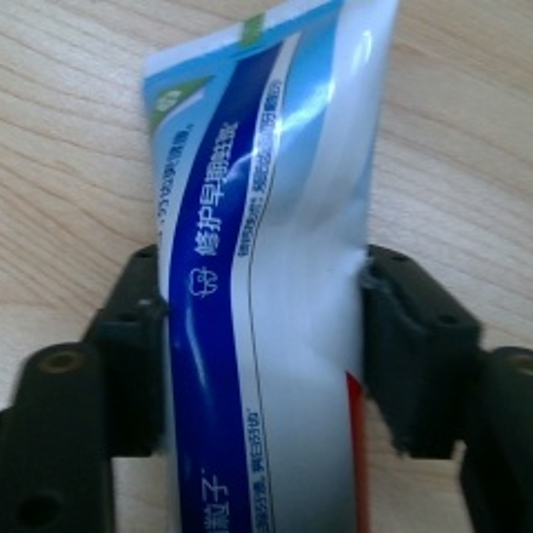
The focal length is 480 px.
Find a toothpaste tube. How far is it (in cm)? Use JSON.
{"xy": [263, 94], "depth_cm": 7.7}
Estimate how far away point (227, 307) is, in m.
0.076
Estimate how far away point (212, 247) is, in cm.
7.6
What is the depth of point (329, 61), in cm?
7.6
